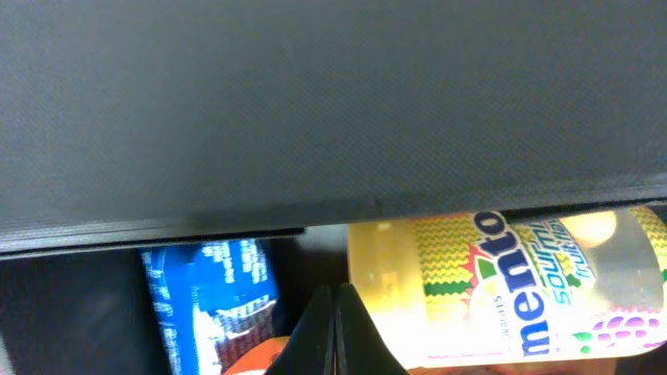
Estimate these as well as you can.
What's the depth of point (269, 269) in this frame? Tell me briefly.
The z-distance from the camera to point (269, 269) is 124 millimeters.

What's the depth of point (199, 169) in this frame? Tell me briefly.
The z-distance from the camera to point (199, 169) is 67 millimeters.

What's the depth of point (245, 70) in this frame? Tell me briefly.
The z-distance from the camera to point (245, 70) is 71 millimeters.

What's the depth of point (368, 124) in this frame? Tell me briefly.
The z-distance from the camera to point (368, 124) is 67 millimeters.

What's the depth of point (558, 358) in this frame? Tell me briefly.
The z-distance from the camera to point (558, 358) is 94 millimeters.

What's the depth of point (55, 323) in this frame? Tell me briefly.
The z-distance from the camera to point (55, 323) is 88 millimeters.

